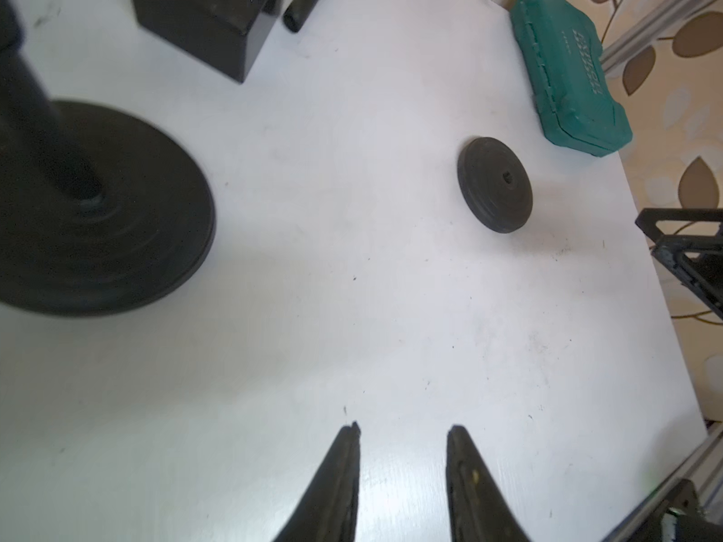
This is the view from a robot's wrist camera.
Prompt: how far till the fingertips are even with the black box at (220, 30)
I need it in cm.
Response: 18.5

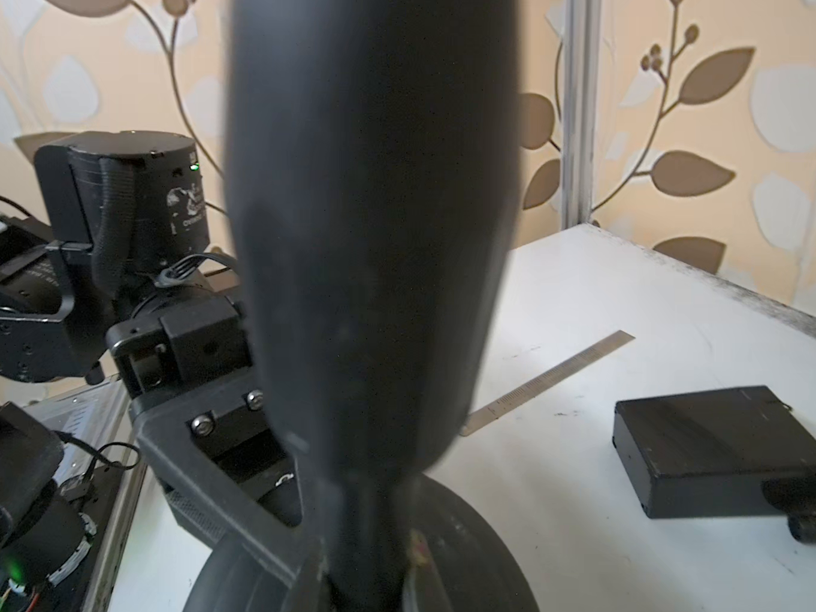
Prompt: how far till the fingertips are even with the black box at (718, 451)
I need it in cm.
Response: 14.6

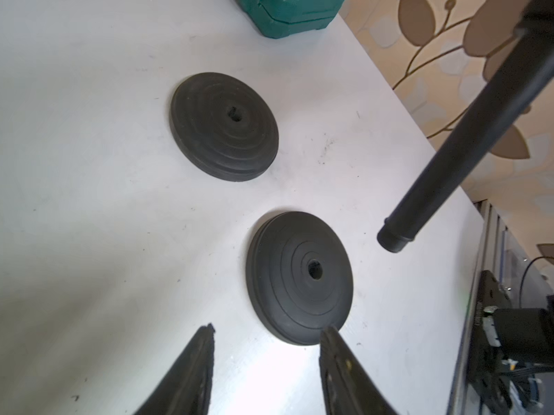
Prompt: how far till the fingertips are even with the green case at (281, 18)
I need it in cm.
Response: 31.4

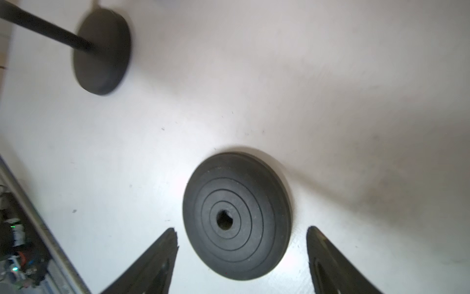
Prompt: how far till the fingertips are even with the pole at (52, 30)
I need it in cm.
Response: 17.1

